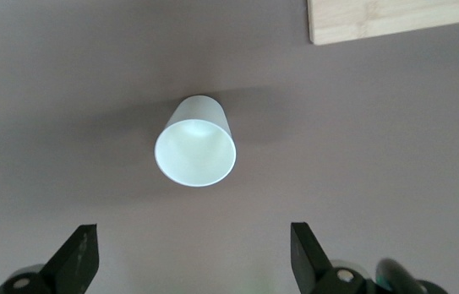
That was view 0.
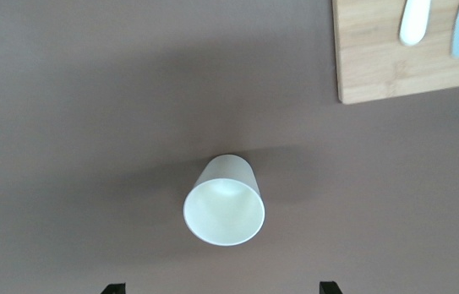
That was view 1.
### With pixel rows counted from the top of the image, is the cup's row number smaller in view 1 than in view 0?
no

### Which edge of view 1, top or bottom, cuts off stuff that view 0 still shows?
bottom

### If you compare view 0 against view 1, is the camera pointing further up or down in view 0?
down

